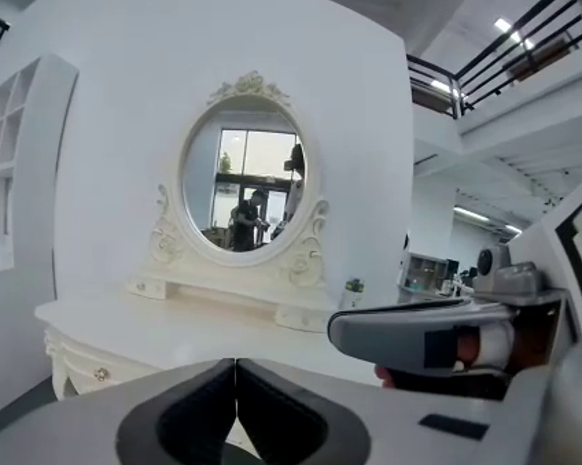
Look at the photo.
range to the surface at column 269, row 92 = 26.7 inches
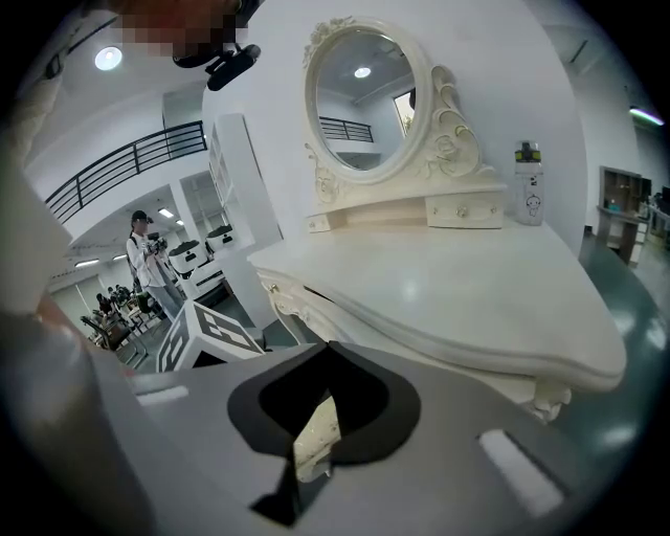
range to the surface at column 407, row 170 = 15.9 inches
